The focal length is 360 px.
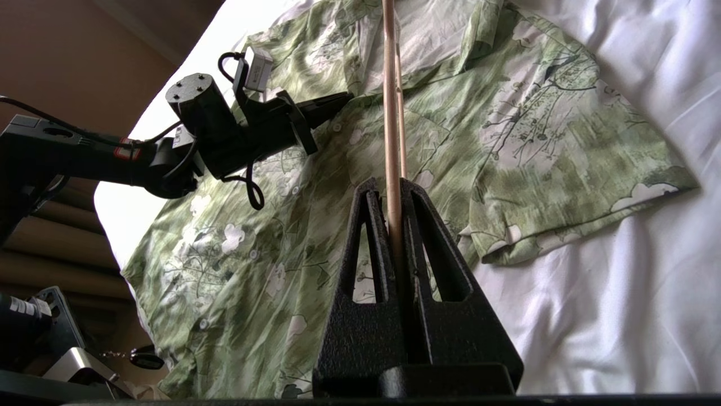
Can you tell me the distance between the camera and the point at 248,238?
51.7 centimetres

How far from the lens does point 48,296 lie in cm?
69.4

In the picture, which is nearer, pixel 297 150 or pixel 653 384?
pixel 653 384

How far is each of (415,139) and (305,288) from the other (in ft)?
0.706

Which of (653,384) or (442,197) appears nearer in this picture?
(653,384)

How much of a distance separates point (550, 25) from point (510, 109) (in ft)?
0.350

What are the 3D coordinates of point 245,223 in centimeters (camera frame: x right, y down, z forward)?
(-17.0, 2.7, 53.1)

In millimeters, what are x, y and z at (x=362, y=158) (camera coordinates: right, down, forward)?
(1, -58, 462)

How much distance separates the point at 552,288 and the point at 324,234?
244 mm

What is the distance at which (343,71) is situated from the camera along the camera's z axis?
1.777ft

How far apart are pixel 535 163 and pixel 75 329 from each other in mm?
753

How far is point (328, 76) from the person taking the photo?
0.555 m

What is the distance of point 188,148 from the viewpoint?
0.423 meters

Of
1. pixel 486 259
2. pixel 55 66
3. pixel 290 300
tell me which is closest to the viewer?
pixel 486 259

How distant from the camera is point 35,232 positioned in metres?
1.124

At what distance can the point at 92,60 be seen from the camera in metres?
1.285

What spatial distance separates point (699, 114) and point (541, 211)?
0.144 metres

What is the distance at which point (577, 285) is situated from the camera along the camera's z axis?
0.297 metres

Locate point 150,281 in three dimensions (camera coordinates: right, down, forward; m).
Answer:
(-0.349, 0.126, 0.594)

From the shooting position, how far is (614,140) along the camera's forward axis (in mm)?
319

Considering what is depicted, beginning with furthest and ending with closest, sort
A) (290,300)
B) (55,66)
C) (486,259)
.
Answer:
1. (55,66)
2. (290,300)
3. (486,259)

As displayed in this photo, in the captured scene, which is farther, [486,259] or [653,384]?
[486,259]

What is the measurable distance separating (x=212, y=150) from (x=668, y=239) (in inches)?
17.87
